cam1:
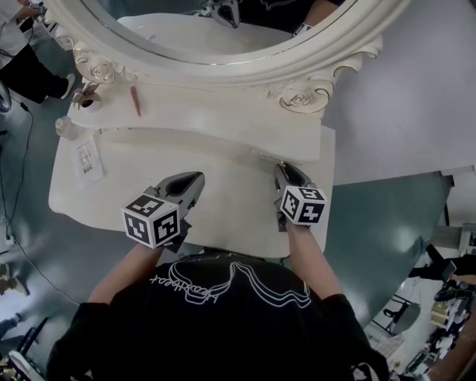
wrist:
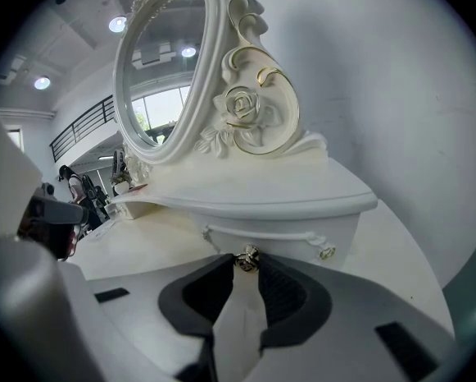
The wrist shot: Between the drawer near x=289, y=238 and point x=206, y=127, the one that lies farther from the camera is point x=206, y=127.
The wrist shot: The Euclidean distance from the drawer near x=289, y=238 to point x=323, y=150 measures 14.3 cm.
